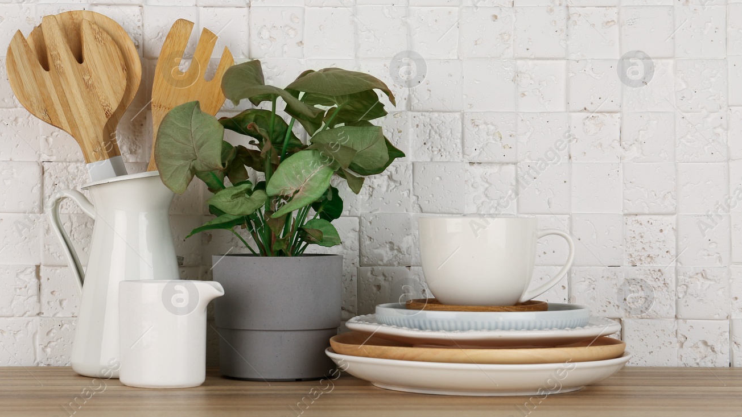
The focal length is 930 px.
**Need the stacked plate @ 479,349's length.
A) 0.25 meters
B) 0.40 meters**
A)

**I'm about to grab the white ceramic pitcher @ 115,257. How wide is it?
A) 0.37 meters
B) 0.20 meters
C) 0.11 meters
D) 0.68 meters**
C)

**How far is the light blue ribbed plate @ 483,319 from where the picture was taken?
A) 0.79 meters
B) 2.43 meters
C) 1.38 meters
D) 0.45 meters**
A)

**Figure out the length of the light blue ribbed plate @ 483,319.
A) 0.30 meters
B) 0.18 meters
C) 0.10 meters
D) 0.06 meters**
B)

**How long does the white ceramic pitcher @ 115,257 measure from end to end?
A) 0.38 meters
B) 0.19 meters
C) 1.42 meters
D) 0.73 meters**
B)

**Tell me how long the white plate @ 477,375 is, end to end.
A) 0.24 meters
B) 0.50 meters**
A)

